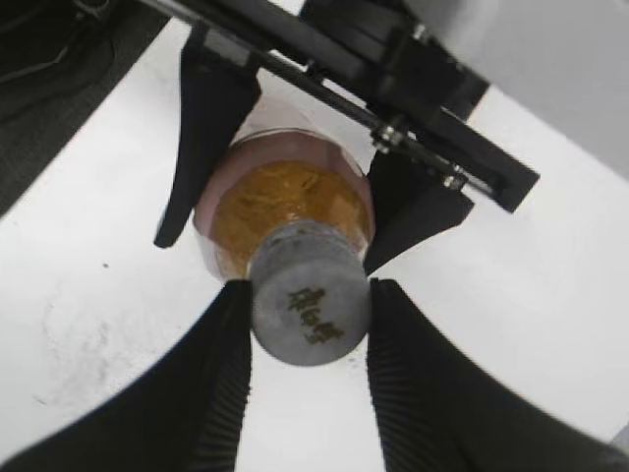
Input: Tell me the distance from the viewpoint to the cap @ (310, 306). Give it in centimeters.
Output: ~10.9 cm.
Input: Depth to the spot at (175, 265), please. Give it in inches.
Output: ~12.9 in.
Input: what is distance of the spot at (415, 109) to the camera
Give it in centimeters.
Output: ~13.7 cm.
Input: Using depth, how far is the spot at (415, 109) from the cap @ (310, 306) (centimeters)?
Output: ~6.5 cm.
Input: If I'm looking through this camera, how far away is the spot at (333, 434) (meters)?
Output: ~0.398 m.
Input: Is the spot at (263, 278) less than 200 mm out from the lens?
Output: Yes.
